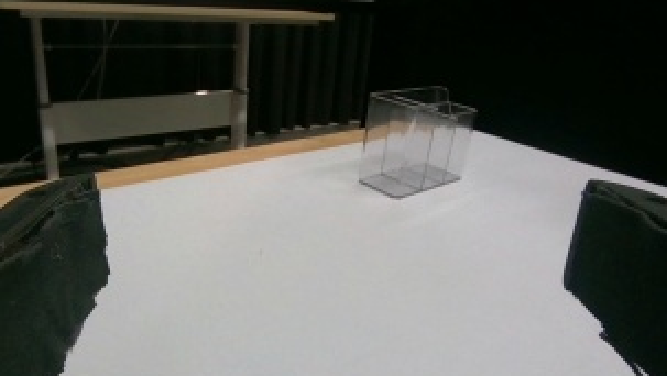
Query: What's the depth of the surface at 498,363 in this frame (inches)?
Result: 11.8 in
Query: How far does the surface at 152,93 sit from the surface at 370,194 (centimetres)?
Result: 191.2 cm
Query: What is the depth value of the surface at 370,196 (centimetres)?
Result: 51.3 cm
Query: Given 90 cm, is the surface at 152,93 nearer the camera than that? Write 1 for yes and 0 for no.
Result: 0
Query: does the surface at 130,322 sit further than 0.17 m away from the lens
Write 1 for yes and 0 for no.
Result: 1
